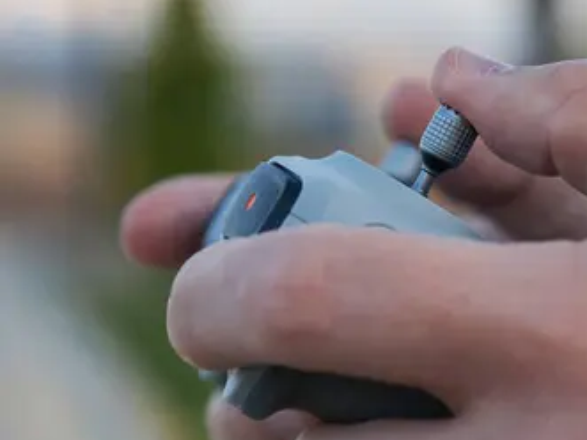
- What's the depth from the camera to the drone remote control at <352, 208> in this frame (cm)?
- 35.8 centimetres
